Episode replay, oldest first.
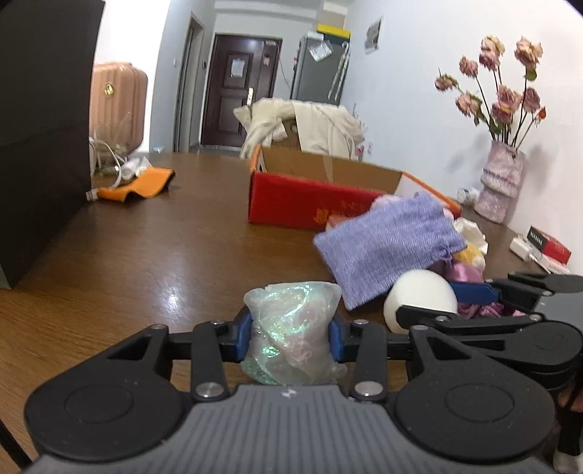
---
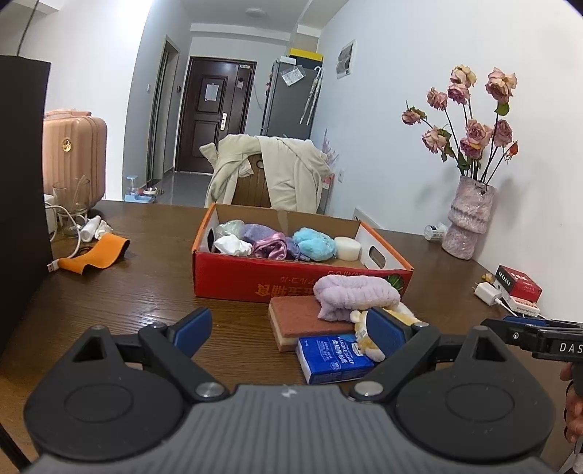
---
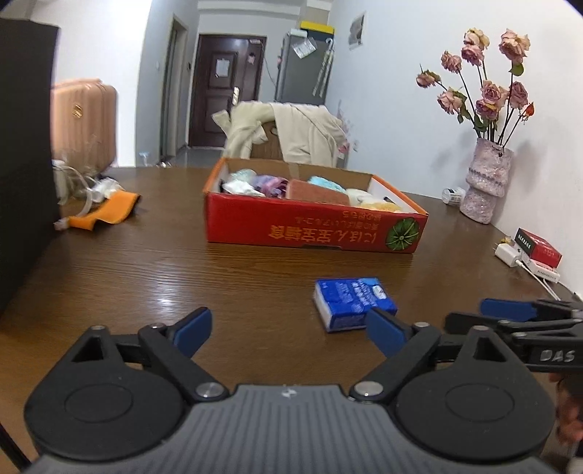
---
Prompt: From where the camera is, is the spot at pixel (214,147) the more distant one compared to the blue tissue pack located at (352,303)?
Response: yes

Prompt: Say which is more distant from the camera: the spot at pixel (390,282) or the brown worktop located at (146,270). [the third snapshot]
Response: the spot at pixel (390,282)

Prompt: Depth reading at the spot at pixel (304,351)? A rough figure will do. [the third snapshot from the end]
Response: about 113mm

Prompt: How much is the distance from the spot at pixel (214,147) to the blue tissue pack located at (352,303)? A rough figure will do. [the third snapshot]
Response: about 4586mm

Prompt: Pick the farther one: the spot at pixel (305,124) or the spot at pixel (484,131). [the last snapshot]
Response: the spot at pixel (305,124)

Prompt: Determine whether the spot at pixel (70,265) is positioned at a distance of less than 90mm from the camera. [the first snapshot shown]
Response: no

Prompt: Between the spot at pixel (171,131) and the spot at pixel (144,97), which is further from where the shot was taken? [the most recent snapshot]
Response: the spot at pixel (171,131)

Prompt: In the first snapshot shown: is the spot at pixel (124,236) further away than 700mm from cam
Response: no

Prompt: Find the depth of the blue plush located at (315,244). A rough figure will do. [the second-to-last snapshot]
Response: about 499mm

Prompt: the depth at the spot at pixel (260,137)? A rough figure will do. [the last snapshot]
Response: about 1095mm

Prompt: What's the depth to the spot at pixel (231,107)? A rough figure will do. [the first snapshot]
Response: about 4121mm

